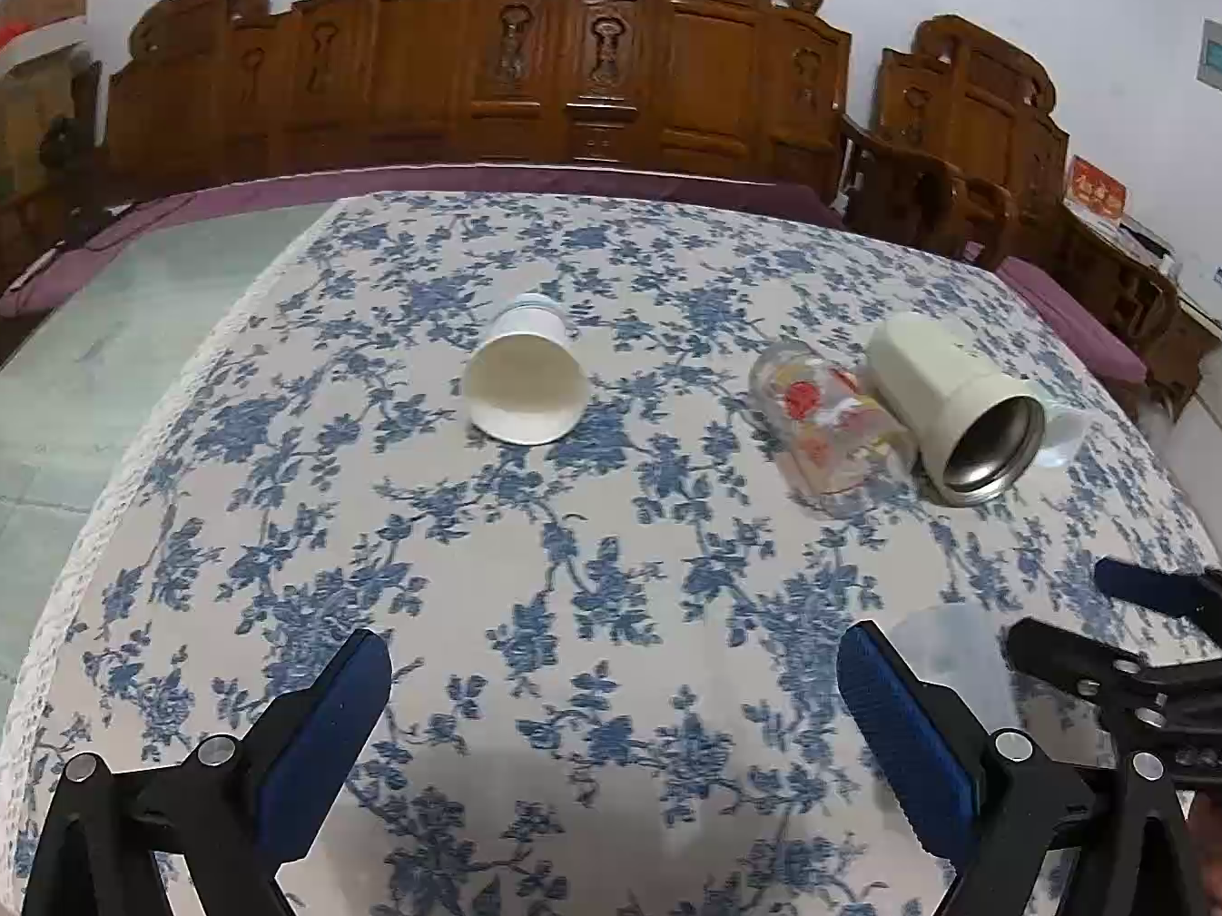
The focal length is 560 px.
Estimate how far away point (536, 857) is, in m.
0.17
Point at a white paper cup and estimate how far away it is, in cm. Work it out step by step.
Pixel: (527, 383)
Endpoints: (463, 398), (572, 354)
Size in the image = sqrt((572 - 463)**2 + (398 - 354)**2) = 118 px
Actual size ~ 6.6 cm
Depth = focal length * actual size / size in the image = 560 * 6.6 / 118 = 31.3 cm
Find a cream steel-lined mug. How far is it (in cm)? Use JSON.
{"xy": [953, 410], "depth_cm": 29.1}
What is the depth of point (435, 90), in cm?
105.1
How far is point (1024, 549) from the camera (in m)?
0.30
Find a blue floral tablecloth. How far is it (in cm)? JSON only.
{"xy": [527, 585], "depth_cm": 25.8}
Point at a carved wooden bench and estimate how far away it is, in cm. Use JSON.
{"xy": [480, 57], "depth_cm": 101.7}
